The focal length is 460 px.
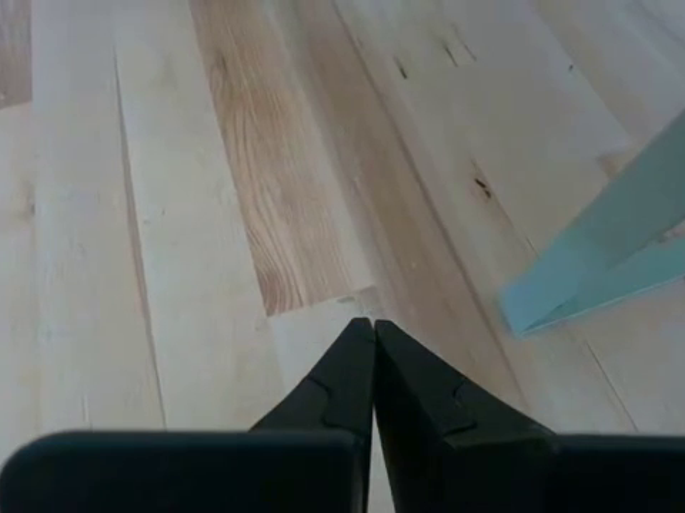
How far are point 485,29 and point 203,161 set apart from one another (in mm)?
160

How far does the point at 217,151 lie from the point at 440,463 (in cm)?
18.2

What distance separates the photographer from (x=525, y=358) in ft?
0.549

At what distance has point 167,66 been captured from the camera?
0.775ft

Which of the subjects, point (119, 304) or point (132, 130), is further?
point (132, 130)

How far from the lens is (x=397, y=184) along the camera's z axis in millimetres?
202

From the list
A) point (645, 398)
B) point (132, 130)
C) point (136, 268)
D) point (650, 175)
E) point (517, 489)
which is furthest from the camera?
point (132, 130)

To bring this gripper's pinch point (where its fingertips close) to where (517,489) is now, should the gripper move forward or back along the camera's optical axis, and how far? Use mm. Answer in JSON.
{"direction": "back", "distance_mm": 68}

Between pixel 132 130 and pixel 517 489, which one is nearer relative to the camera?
pixel 517 489

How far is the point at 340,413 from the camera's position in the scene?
63 millimetres

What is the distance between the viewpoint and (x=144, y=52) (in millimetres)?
241

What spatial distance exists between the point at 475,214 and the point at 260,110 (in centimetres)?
11.1

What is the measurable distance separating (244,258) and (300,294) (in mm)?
28

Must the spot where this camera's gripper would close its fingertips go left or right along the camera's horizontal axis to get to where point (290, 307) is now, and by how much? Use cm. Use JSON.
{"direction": "left", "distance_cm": 2.8}

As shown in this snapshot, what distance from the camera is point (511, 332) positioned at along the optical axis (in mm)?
172

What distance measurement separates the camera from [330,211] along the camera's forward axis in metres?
0.196

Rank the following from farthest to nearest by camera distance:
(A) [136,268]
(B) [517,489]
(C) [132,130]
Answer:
(C) [132,130] > (A) [136,268] > (B) [517,489]

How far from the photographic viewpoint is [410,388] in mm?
72

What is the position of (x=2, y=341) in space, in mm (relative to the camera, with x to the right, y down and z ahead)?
(-129, 32, 172)

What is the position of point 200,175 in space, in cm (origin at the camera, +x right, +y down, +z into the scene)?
(-6.3, -3.6, 20.5)

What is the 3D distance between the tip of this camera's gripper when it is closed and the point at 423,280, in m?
0.077

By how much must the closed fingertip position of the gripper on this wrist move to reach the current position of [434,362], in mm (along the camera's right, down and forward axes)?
(8, -1, -27)

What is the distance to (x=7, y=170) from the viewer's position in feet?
0.685

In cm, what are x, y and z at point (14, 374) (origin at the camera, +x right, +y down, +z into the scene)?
(-12.0, 4.3, 16.7)

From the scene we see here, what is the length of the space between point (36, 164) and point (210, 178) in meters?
0.083

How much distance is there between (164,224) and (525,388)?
154 mm
